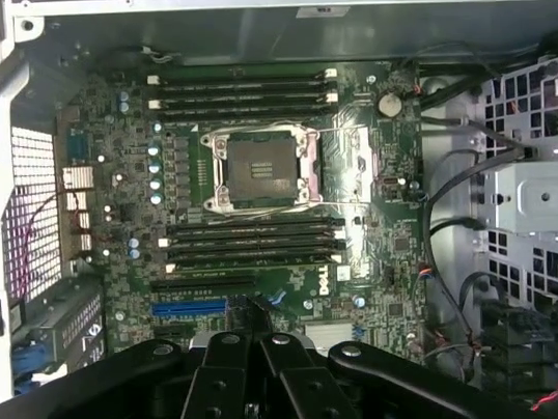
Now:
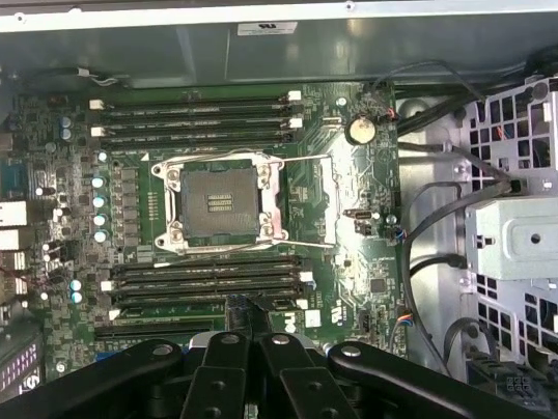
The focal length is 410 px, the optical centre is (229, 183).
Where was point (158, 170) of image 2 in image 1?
[206, 140]
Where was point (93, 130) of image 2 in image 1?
[151, 103]
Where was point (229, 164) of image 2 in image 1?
[271, 135]
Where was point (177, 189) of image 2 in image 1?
[224, 157]
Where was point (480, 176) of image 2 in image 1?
[494, 147]
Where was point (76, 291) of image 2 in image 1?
[134, 249]
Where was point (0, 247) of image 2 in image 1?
[69, 207]
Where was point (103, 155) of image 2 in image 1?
[158, 126]
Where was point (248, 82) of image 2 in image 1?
[288, 60]
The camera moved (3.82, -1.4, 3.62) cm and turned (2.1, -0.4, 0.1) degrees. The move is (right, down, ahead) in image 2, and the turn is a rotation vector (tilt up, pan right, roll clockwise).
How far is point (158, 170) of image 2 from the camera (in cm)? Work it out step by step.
Same point in image 1: (206, 140)
Lens distortion: small
With the camera's turn undone = (206, 140) rotated by (-2.1, 0.4, -0.1) degrees = (209, 155)
Disparity in x = 209 - 158 = 51 px
Pixels from centre = 209 - 229 = -20 px
Depth = (focal length * move right - pixels from centre * move ahead) / disparity = (410 * 3.82 - (-20) * 3.62) / 51 = (1566.2 - (-72.4)) / 51 = 1638.6 / 51 = 32.1 cm
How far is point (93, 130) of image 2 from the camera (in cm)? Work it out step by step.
Same point in image 1: (151, 103)
Lens distortion: small
With the camera's turn undone = (151, 103) rotated by (-2.1, 0.4, -0.1) degrees = (154, 119)
Disparity in x = 154 - 93 = 61 px
Pixels from centre = 154 - 229 = -75 px
Depth = (focal length * move right - pixels from centre * move ahead) / disparity = (410 * 3.82 - (-75) * 3.62) / 61 = (1566.2 - (-271.5)) / 61 = 1837.7 / 61 = 30.1 cm
